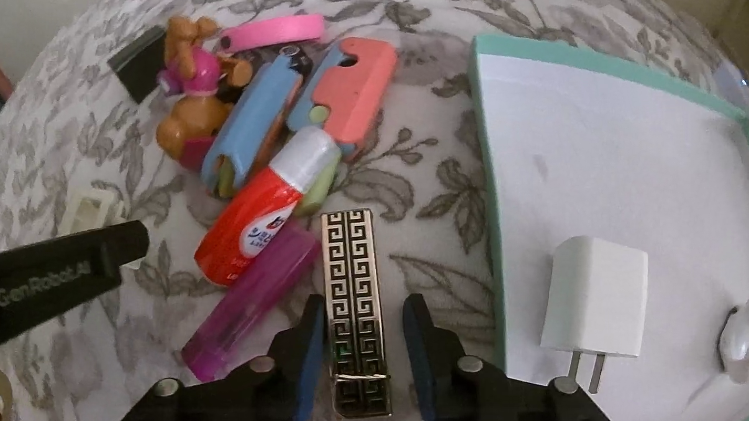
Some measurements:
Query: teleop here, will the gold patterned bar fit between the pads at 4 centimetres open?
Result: yes
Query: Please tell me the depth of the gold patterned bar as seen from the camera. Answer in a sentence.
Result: The camera is 11.4 centimetres from the gold patterned bar.
